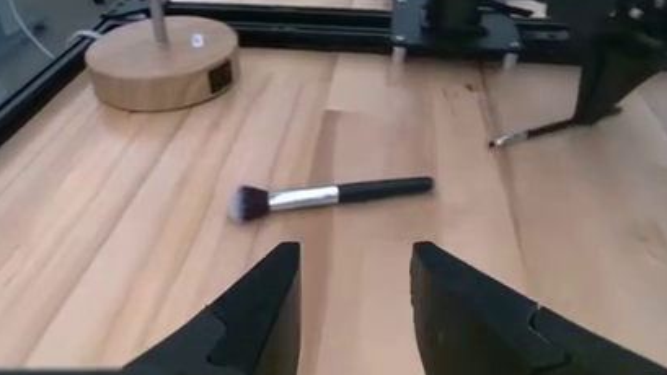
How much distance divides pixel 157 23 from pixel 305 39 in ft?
0.49

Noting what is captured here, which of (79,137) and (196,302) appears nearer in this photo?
(196,302)

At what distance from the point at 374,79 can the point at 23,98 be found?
30.7cm

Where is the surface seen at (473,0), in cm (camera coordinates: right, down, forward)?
(13.3, -17.8, 50.5)

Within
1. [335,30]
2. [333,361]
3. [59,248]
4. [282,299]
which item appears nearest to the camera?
[282,299]

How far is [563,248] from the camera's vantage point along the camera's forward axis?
1.075ft

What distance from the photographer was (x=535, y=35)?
52.3cm

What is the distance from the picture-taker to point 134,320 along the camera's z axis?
0.28 meters

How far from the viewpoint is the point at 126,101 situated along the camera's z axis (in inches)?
17.31

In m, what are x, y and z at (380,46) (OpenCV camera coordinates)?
(0.047, -0.141, 0.529)

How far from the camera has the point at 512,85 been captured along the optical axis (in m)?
0.49

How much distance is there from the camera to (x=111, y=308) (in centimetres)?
28.4

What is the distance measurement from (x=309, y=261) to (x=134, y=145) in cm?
18.4

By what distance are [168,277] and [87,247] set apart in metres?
0.06

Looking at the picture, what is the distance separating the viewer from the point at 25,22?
8.313ft

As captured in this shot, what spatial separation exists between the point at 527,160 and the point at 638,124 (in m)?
0.12

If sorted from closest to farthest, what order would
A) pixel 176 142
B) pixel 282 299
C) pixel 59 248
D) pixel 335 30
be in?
pixel 282 299, pixel 59 248, pixel 176 142, pixel 335 30

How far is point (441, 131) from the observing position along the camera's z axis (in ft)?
1.40

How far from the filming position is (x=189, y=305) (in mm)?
288

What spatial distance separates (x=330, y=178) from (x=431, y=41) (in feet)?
0.69

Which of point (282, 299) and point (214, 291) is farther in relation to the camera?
point (214, 291)

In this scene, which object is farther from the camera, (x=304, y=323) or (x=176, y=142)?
(x=176, y=142)

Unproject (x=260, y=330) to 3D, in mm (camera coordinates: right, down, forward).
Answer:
(-10, 19, 69)
